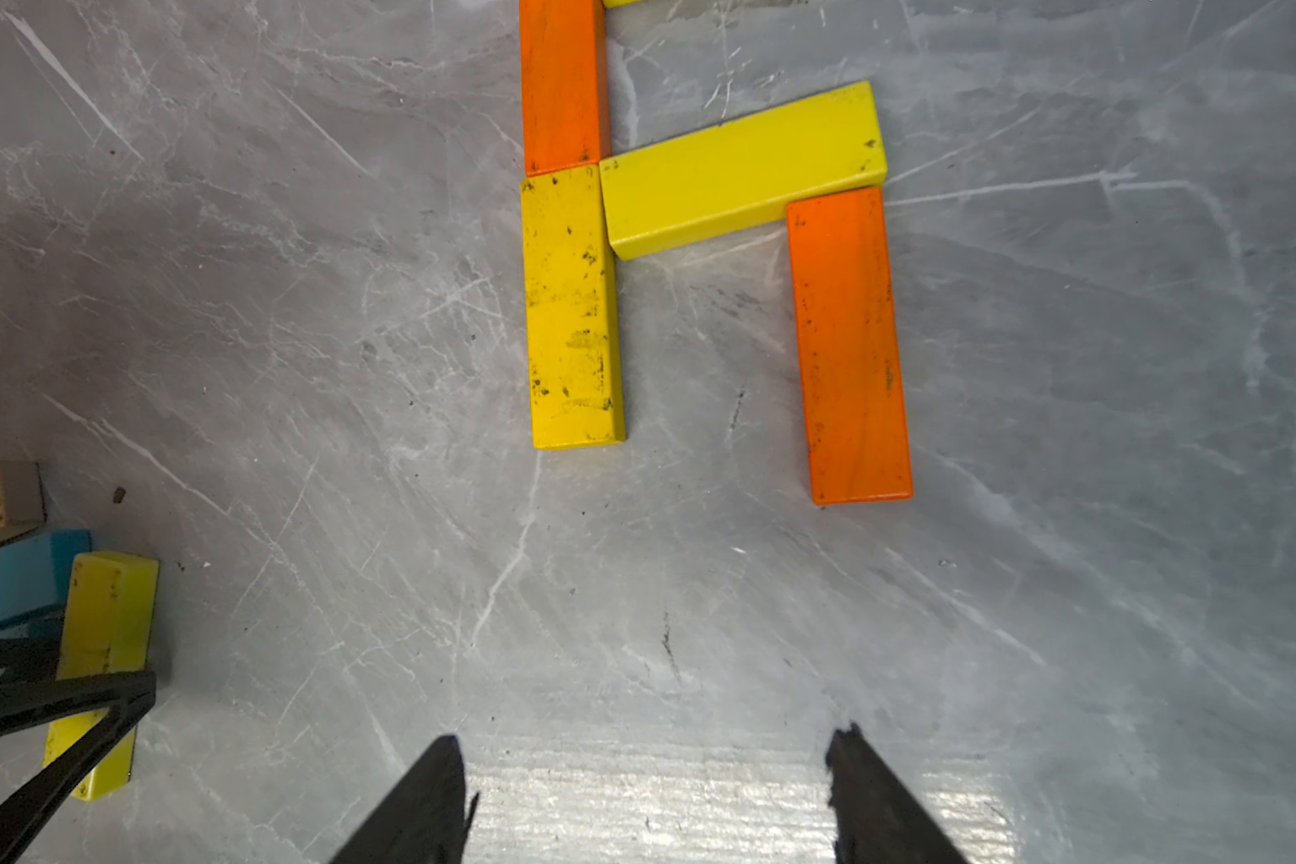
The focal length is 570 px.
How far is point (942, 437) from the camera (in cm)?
17.8
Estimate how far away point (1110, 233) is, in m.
0.17
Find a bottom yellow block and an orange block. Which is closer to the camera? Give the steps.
Bottom yellow block: at (112, 579), depth ≈ 23.4 cm
Orange block: at (838, 225), depth ≈ 17.6 cm
Depths: 17.6 < 23.4
Answer: orange block
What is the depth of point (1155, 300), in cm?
16.8
